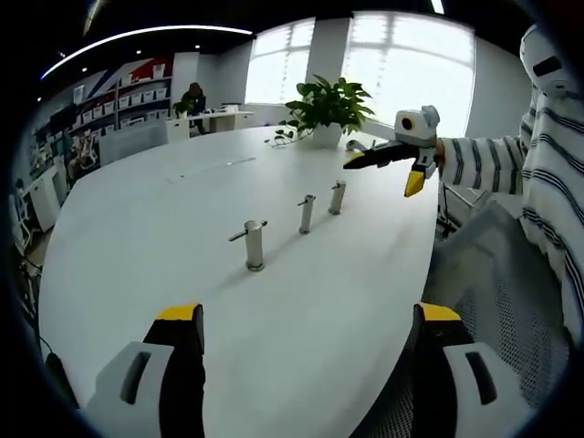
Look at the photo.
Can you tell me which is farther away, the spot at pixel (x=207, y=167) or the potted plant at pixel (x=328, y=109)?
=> potted plant at pixel (x=328, y=109)
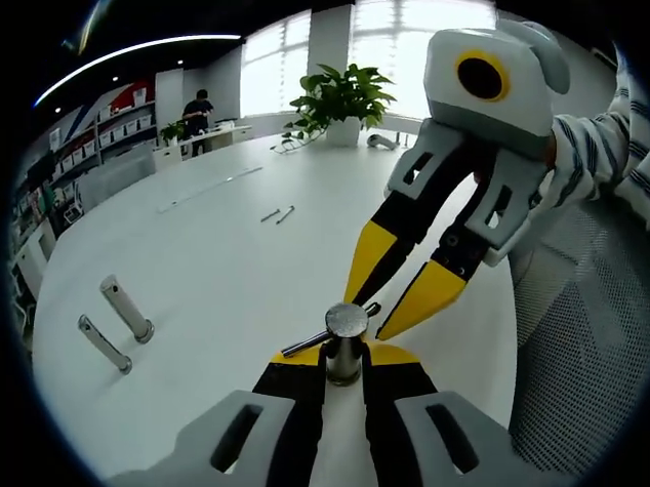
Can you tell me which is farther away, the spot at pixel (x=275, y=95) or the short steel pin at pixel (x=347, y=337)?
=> spot at pixel (x=275, y=95)
